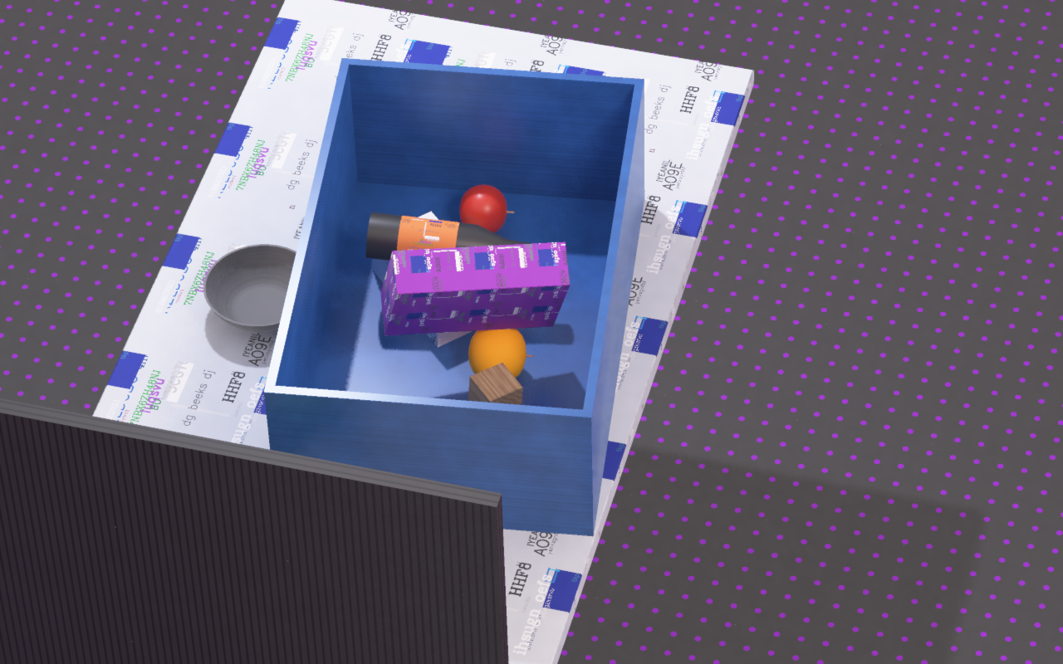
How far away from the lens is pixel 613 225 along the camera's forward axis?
5.087 metres

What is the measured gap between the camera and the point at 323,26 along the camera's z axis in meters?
5.681

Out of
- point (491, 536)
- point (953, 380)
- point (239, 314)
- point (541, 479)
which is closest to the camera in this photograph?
point (491, 536)

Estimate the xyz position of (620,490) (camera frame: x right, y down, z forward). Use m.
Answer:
(0.133, 0.237, 6.019)

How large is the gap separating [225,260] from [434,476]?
515mm

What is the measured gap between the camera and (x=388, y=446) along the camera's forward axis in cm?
494.7

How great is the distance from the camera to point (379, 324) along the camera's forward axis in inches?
207.77

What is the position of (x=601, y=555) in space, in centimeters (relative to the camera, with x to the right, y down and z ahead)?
(10.3, 32.9, 593.3)

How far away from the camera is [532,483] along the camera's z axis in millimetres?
4964

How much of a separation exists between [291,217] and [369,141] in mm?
147

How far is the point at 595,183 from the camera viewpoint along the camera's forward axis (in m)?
5.404

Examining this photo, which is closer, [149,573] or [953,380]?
[149,573]

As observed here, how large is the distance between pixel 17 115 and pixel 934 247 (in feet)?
4.961

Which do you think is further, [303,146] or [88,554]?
[303,146]

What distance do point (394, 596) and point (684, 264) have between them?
39.24 inches

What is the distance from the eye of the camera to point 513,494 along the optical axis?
16.349 ft

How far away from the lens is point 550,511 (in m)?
4.998
